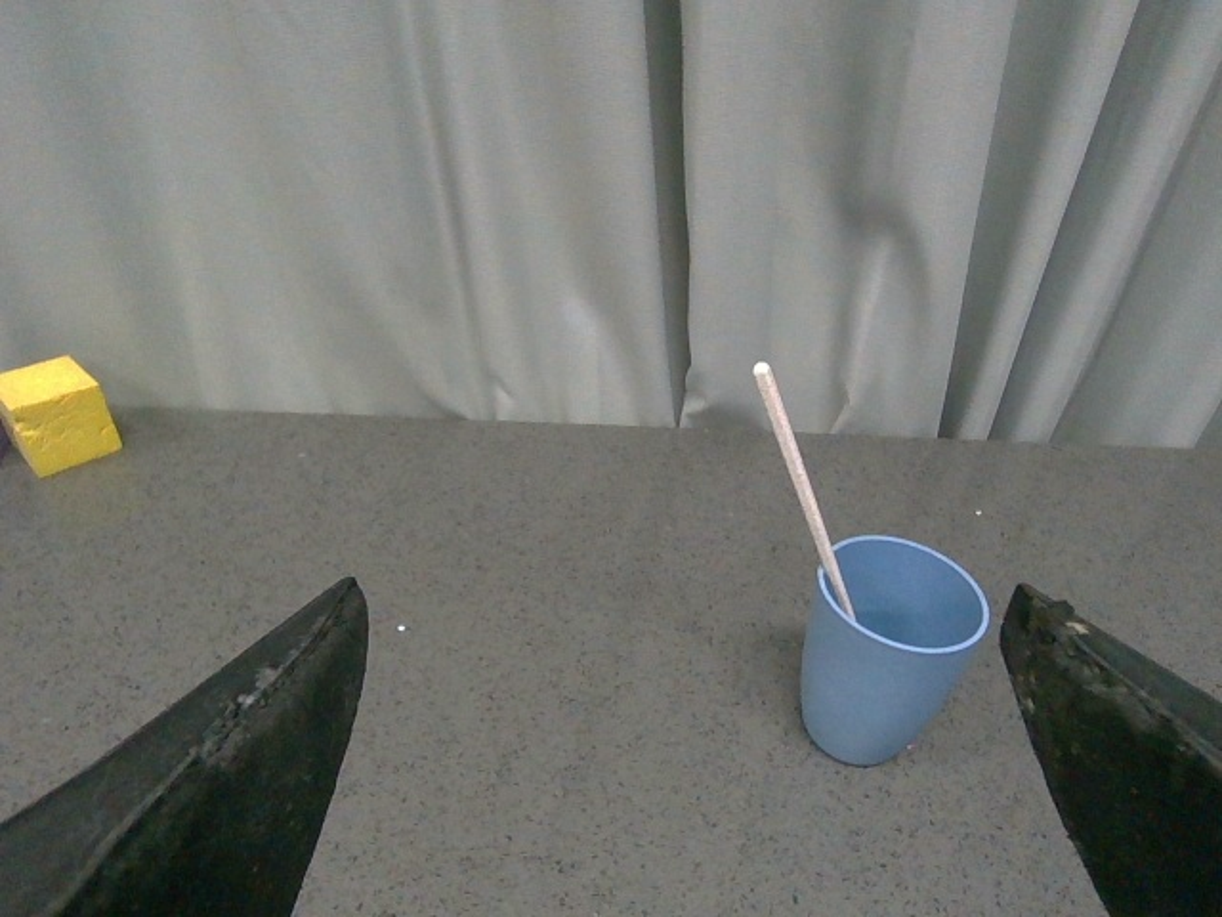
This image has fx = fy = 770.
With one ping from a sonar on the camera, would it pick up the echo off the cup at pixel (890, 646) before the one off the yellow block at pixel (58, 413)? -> Yes.
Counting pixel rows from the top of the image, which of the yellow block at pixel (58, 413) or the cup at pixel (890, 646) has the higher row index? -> The cup.
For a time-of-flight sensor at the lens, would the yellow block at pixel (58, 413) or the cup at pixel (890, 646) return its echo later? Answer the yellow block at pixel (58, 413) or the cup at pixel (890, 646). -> The yellow block.
